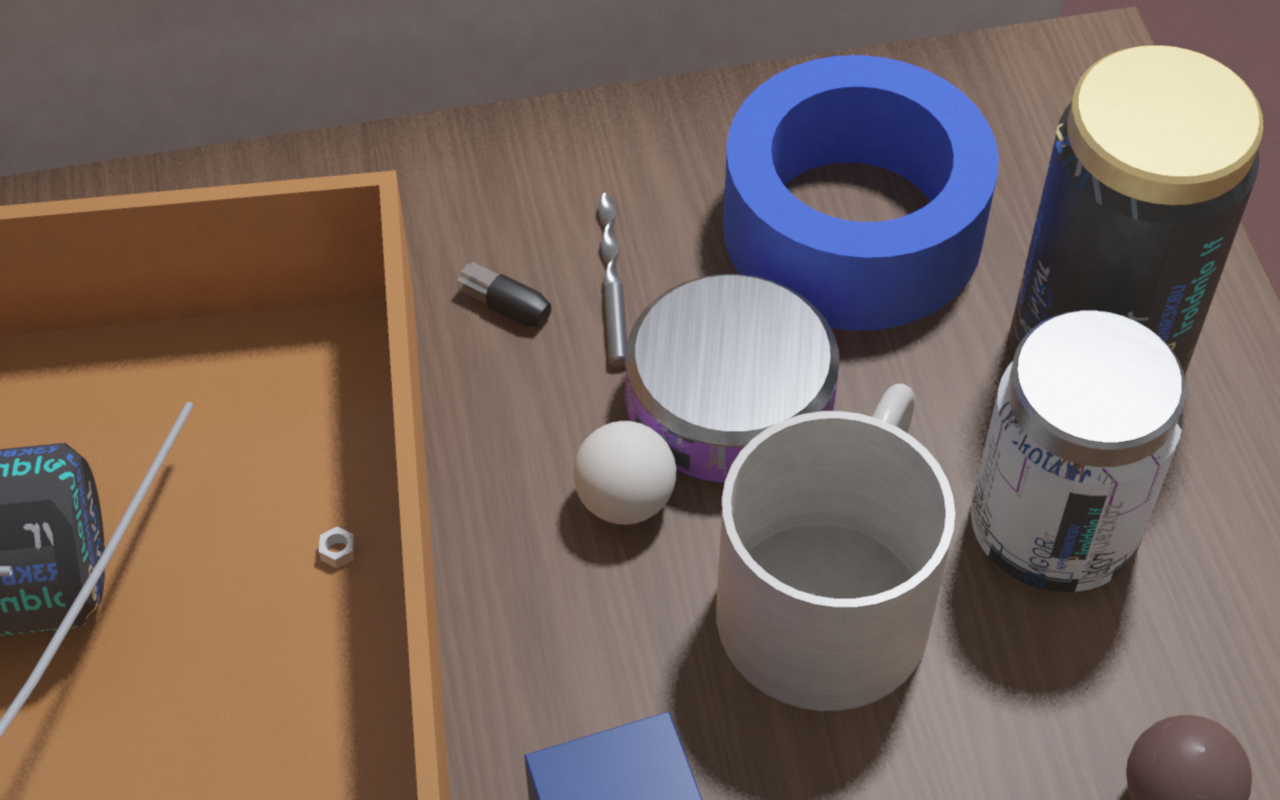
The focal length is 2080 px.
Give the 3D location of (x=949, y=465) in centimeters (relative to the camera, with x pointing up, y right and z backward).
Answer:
(-2.6, 12.4, -83.0)

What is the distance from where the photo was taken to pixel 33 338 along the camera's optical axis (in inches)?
34.03

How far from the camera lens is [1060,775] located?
752 millimetres

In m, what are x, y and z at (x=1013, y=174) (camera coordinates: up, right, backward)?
(0.100, 0.166, -0.921)

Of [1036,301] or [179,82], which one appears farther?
[179,82]

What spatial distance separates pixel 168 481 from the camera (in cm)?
82.3

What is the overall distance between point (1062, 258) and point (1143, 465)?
9.4 cm

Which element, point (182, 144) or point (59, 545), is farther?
point (182, 144)

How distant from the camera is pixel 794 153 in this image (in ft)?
2.972

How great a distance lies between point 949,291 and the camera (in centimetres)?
87.2

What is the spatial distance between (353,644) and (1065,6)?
173.1 centimetres

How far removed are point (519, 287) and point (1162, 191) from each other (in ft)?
0.891

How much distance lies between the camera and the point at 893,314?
864 millimetres

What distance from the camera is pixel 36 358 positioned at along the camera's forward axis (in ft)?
2.816

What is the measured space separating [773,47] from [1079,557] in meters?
0.417

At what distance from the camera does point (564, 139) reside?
933 mm

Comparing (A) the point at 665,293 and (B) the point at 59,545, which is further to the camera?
(A) the point at 665,293
